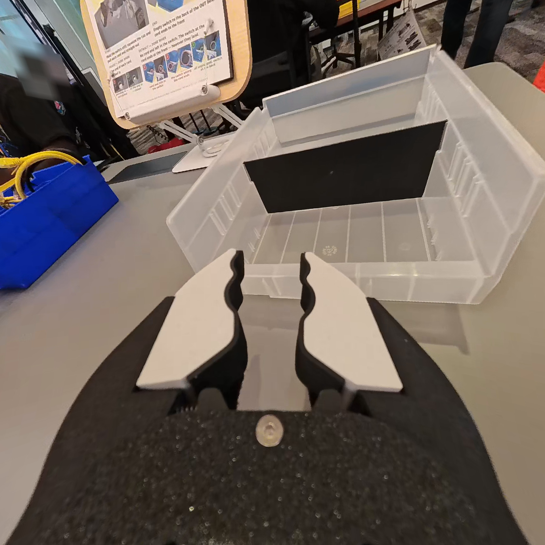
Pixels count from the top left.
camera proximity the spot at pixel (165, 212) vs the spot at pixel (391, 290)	The spot at pixel (391, 290)
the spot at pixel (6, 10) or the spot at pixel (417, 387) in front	The spot at pixel (417, 387)
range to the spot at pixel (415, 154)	22 centimeters
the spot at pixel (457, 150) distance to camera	17 centimeters
